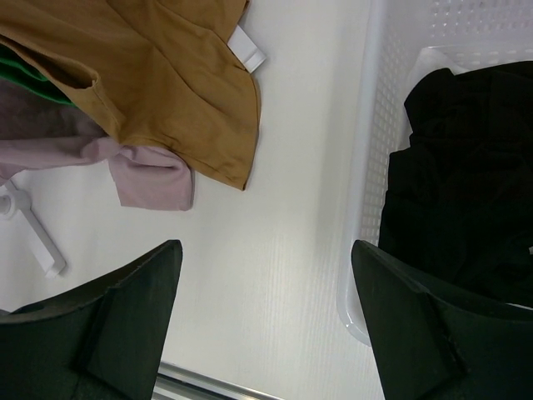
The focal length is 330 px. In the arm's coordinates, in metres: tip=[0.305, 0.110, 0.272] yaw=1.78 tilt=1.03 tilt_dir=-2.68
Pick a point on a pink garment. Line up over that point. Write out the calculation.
Pink garment: pixel (45, 133)
Spot straight below the gripper: (354, 242)
Error right in the picture ≈ -0.365 m
Error up in the picture ≈ 0.143 m
Picture right, in the arm's axes = (cos(yaw), sin(yaw)) = (cos(1.78), sin(1.78)) = (-0.208, 0.978)
Picture up, in the arm's axes = (-sin(yaw), cos(yaw)) = (-0.978, -0.208)
Move = error right × picture right + error up × picture up = -0.365 × (-0.208, 0.978) + 0.143 × (-0.978, -0.208) = (-0.064, -0.387) m
Target = tip + move = (0.305, 0.110) + (-0.064, -0.387) = (0.241, -0.277) m
Length of the move = √((-0.064)² + (-0.387)²) = 0.392 m
Lined up before the move (within 0.02 m)? 0.392 ≥ 0.02, so no
